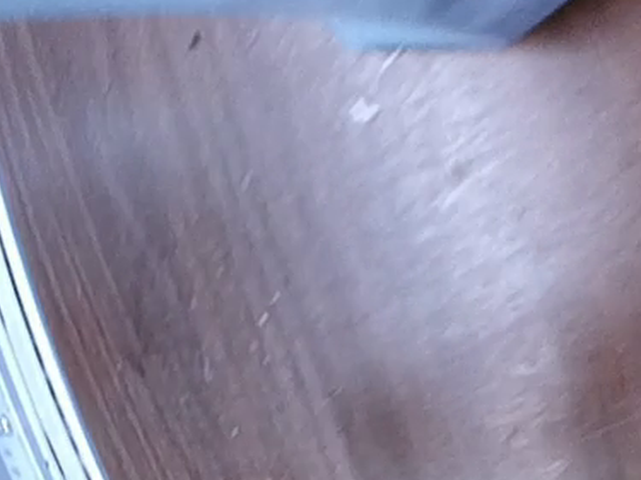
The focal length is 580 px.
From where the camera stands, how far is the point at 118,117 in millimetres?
135

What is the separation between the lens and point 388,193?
9.2 cm

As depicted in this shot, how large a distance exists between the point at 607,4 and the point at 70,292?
0.535ft

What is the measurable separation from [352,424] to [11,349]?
0.178 metres

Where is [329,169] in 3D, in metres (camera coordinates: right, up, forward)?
(0.001, 0.012, 0.099)

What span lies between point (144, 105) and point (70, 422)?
13.2cm

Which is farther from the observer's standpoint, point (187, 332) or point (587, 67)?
point (187, 332)

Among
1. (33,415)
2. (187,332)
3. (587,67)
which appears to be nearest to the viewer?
(587,67)

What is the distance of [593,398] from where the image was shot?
0.250ft

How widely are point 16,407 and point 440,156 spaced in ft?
0.761

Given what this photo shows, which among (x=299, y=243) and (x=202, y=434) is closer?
(x=299, y=243)

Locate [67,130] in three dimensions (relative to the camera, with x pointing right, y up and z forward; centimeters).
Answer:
(-7.1, 3.2, 15.3)

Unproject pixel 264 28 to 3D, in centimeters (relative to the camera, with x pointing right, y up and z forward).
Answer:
(-1.0, 3.9, 10.1)

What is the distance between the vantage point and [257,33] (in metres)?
0.102

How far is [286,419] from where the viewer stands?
119mm

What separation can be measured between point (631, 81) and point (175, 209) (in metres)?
0.096

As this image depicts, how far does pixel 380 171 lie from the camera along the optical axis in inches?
3.63

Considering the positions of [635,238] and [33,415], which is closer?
[635,238]

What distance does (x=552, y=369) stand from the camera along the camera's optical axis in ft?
0.262

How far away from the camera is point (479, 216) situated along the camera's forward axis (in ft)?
0.272

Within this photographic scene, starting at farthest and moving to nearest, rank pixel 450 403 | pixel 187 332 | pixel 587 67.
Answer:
pixel 187 332 > pixel 450 403 > pixel 587 67

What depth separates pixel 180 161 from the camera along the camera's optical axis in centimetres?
12.3
